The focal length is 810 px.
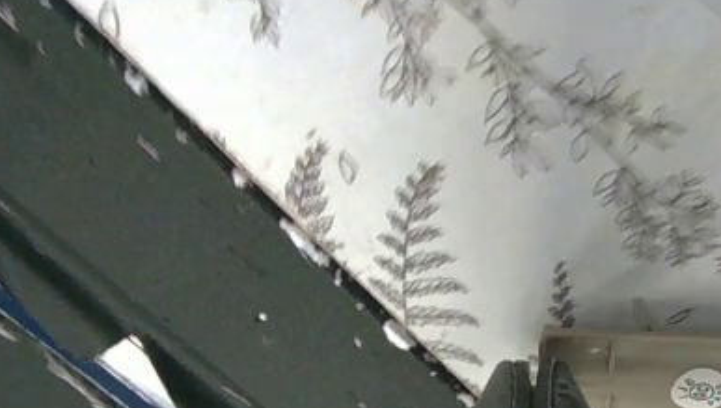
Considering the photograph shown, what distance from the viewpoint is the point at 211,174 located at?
0.498ft

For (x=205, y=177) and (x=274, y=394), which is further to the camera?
(x=274, y=394)

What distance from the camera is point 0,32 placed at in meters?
0.149

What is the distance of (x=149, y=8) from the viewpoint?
14.0 cm

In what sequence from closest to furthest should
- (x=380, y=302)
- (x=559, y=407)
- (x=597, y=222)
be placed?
(x=559, y=407) < (x=597, y=222) < (x=380, y=302)

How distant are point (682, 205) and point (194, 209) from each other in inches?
3.45

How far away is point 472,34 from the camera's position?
0.126 m

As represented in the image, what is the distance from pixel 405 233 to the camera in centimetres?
14.7

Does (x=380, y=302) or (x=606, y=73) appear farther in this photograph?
(x=380, y=302)

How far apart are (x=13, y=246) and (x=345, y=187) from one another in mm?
69

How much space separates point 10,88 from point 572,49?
0.096m

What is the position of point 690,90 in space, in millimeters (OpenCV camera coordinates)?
(51, -18, 120)

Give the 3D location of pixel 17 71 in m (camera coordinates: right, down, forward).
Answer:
(-0.056, -0.021, 0.152)

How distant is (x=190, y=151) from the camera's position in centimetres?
15.1

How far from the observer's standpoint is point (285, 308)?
16.3 cm

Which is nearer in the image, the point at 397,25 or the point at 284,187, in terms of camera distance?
the point at 397,25

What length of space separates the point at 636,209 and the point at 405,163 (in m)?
0.040

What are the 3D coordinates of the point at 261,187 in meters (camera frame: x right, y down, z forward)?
(-0.017, -0.003, 0.151)

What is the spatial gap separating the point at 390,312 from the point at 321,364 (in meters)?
0.021

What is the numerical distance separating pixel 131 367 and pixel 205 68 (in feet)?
0.233

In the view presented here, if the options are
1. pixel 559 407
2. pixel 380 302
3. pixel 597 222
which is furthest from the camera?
pixel 380 302

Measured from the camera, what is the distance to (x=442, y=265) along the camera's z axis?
0.148m

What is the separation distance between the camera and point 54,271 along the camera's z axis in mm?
172
